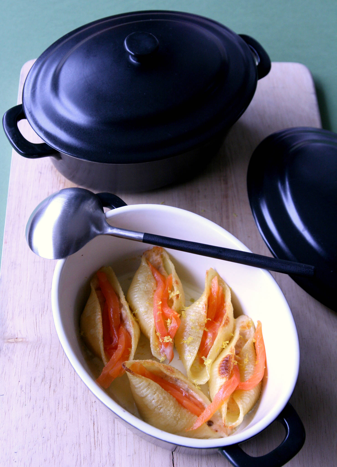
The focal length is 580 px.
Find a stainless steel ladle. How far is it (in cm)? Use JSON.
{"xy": [88, 223], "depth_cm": 35.6}
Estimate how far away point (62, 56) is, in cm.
39.2
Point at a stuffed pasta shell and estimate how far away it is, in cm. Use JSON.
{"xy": [108, 325], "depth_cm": 37.0}
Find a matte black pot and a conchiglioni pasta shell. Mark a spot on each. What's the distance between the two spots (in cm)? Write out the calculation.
Matte black pot: at (137, 99), depth ≈ 36.9 cm
Conchiglioni pasta shell: at (196, 332), depth ≈ 36.4 cm
Gap in the image plane ≈ 15.2 cm
Depth gap = 36.9 − 36.4 = 0.5 cm
Straight-line distance = √(gap in the image plane² + depth gap²) = √(15.2² + 0.5²) = 15.2 cm
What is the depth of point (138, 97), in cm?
36.9
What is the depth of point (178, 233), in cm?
37.6
